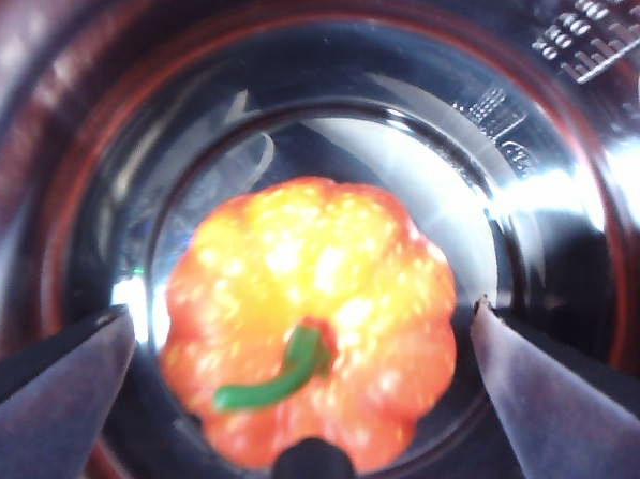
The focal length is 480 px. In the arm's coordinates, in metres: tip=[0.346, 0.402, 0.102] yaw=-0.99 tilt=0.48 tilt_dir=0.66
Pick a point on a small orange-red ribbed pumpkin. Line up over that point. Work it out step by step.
Small orange-red ribbed pumpkin: at (314, 376)
Going straight down, the gripper lands at: (305, 313)
Offset right in the image ~ 0.003 m
Offset up in the image ~ -0.010 m
Image right, in the arm's axes = (cos(yaw), sin(yaw)) = (cos(-0.99), sin(-0.99)) = (0.549, -0.836)
Image up, in the arm's axes = (-sin(yaw), cos(yaw)) = (0.836, 0.549)
Move = offset right * image right + offset up * image up = 0.003 * (0.549, -0.836) + (-0.010) * (0.836, 0.549) = (-0.007, -0.008) m
Target = tip + move = (0.346, 0.402) + (-0.007, -0.008) = (0.339, 0.394) m
Length of the move = sqrt((-0.007)**2 + (-0.008)**2) = 0.011 m
Lined up already (within 0.02 m)? 0.011 < 0.02, so yes
